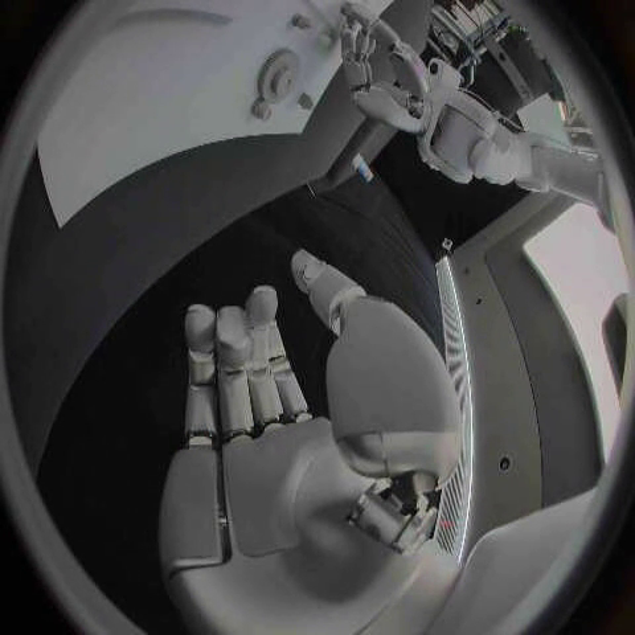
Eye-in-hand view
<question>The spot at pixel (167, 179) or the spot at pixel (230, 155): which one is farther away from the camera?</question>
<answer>the spot at pixel (230, 155)</answer>
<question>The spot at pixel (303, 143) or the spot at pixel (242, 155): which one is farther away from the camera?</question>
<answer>the spot at pixel (303, 143)</answer>
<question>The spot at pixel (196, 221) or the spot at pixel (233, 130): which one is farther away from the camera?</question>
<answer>the spot at pixel (196, 221)</answer>
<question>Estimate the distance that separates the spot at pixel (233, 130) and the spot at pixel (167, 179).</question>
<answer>about 3.8 inches</answer>
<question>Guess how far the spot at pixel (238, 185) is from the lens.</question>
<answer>about 11.3 inches</answer>
